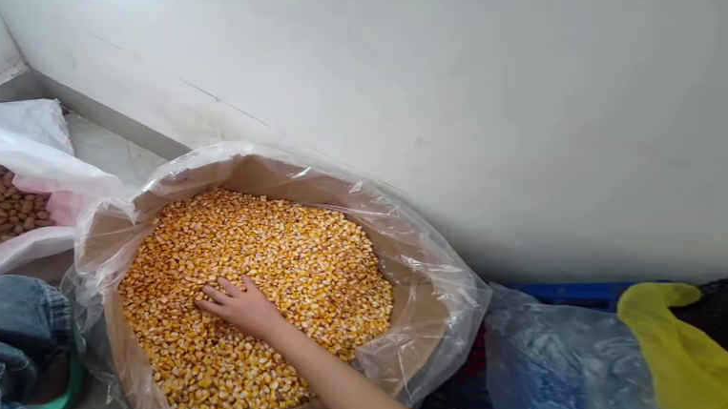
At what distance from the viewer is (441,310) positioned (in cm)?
48.7

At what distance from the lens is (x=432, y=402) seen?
575 mm

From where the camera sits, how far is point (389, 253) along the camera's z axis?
560 millimetres

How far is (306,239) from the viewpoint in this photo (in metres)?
0.508

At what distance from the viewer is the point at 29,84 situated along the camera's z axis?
422 mm

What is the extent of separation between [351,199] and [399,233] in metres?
0.097

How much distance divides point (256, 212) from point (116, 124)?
446mm

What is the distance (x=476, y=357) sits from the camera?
582mm

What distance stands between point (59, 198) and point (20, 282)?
0.207 metres

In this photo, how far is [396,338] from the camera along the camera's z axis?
448mm

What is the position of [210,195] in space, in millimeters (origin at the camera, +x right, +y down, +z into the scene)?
(-249, -24, 477)

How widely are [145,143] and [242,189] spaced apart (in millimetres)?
321

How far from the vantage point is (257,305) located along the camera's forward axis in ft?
1.315

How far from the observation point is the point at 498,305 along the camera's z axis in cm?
55.4

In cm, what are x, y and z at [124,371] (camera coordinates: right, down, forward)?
(-21.6, 22.0, 22.1)

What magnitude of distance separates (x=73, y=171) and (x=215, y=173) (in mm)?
196

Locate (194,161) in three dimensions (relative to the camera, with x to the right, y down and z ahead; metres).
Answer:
(-0.216, -0.083, 0.367)
